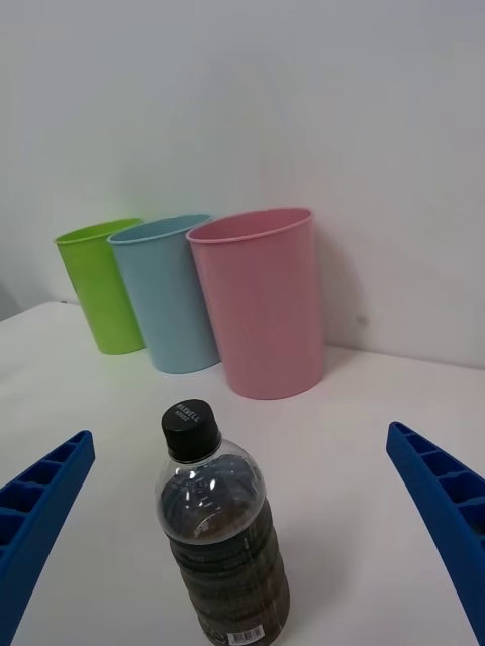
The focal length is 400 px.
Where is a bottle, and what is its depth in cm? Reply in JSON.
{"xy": [222, 534], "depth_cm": 22.1}
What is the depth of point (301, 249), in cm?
46.3
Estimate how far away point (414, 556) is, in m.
0.306
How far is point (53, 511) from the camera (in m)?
0.105
